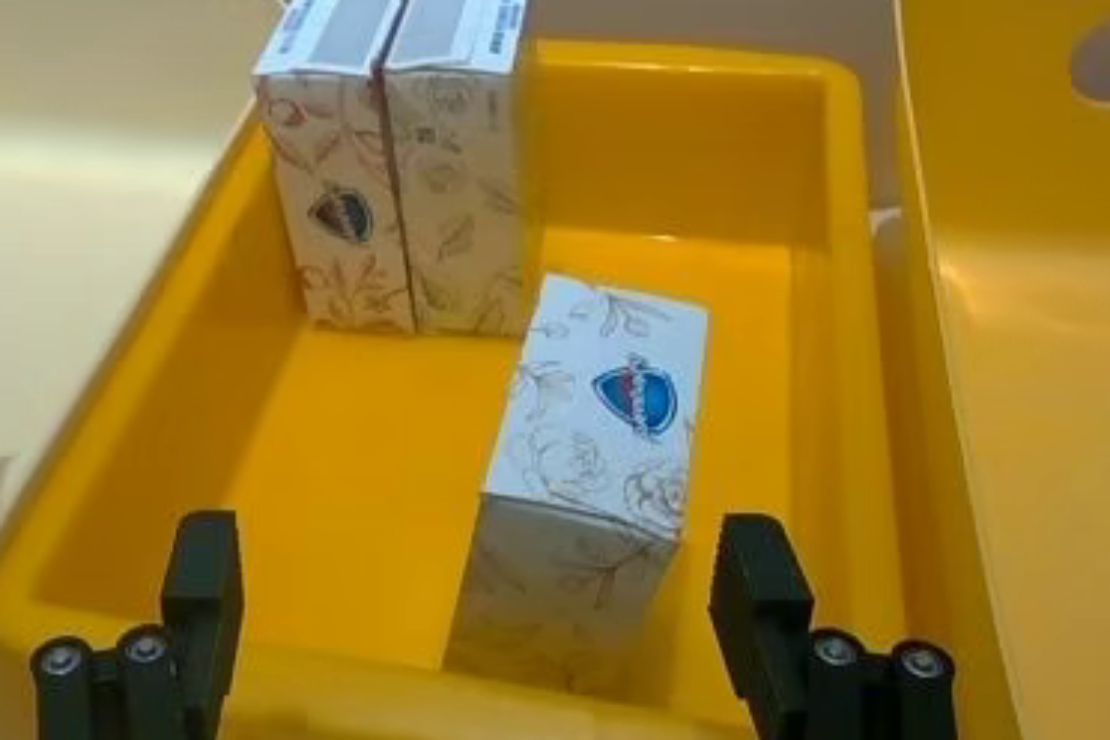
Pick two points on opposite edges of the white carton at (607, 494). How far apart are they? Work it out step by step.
Physical size ~ 3.4 cm
Endpoints: (491, 468), (683, 512)
Size in the image = sqrt((683 - 491)**2 + (512 - 468)**2) = 197 px
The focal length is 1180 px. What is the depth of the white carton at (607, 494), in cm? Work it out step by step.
Depth = focal length * physical size / size in the image = 1180 * 3.4 / 197 = 20.4 cm
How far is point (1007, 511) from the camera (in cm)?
32.4
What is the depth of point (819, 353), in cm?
30.8
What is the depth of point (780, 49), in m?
0.393
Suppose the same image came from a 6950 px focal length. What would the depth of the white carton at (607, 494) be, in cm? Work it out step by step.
Depth = focal length * physical size / size in the image = 6950 * 3.4 / 197 = 119.9 cm
